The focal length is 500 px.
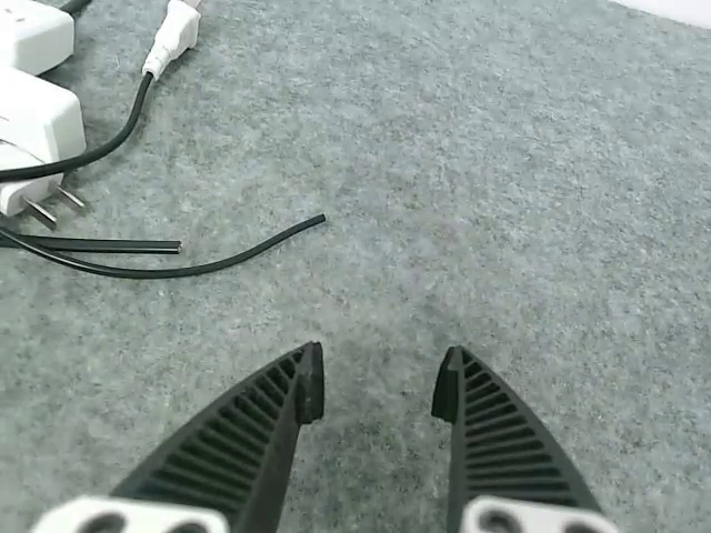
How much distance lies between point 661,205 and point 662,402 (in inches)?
4.43

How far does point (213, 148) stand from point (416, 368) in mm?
130

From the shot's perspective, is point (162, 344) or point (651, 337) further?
point (651, 337)

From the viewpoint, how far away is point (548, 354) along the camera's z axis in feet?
0.681

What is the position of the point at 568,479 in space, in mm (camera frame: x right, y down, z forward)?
(34, 35, 84)

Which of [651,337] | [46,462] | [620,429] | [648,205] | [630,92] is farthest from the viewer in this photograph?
[630,92]

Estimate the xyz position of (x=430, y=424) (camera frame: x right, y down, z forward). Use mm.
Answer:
(24, 57, 182)

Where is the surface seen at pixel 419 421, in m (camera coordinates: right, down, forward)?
(0.020, 0.056, 0.182)

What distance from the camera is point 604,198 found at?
26.2 cm

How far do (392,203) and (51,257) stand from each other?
0.447ft

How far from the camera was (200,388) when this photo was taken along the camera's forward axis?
0.170 metres

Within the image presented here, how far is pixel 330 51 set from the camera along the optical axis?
27.7cm

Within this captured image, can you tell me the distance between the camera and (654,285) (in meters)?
0.239

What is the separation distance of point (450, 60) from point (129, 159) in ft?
0.619

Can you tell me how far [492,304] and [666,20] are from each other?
12.38 inches

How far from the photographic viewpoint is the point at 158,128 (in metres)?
0.222

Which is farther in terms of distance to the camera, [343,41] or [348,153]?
[343,41]

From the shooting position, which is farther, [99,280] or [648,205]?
[648,205]

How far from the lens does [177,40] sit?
0.237m

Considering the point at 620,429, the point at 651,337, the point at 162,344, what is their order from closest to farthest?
the point at 162,344 < the point at 620,429 < the point at 651,337

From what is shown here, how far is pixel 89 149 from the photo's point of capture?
210 millimetres

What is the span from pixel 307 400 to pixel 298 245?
0.328 ft

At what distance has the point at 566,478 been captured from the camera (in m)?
0.084
